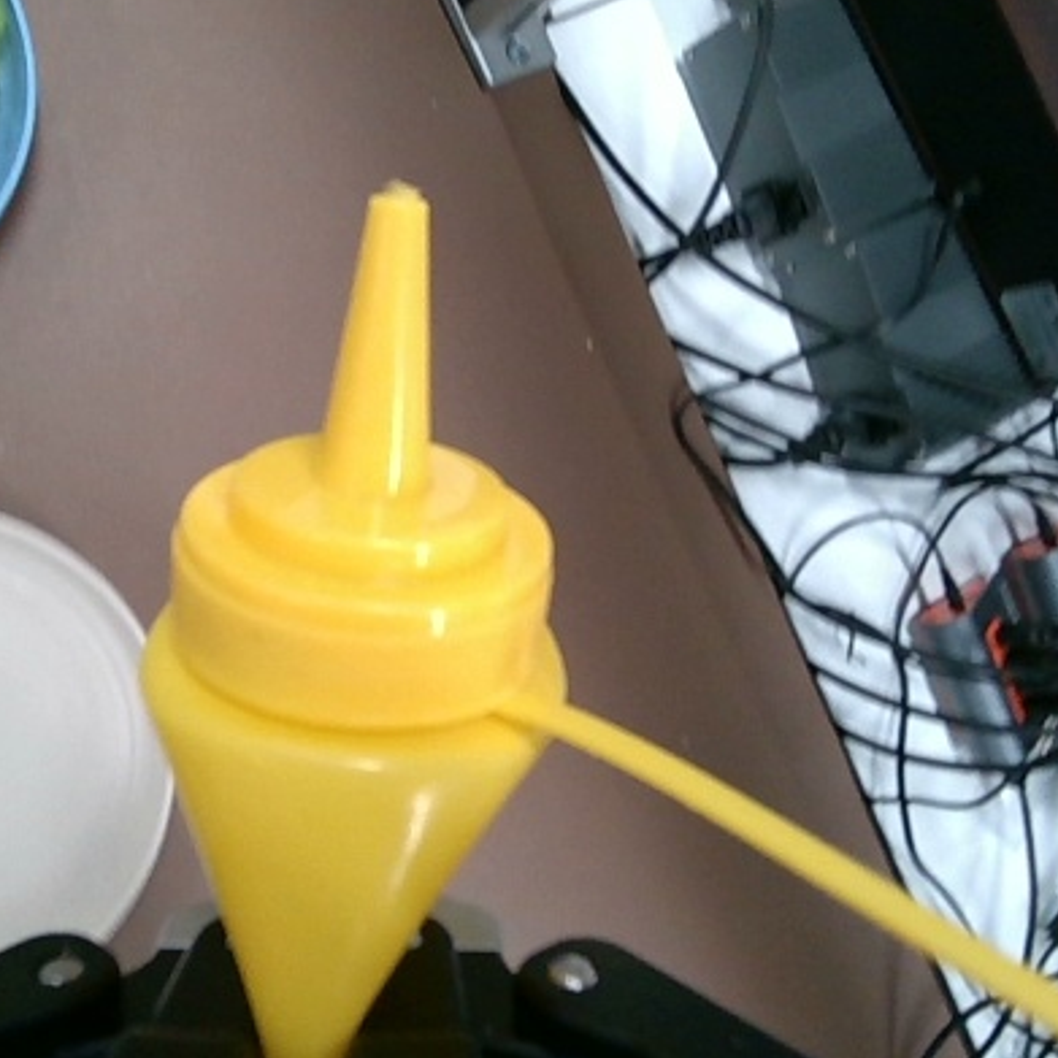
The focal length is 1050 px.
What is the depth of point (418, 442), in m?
0.102
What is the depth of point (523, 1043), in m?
0.107
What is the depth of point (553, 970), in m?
0.110
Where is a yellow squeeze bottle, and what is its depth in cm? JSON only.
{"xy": [353, 623], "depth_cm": 9.3}
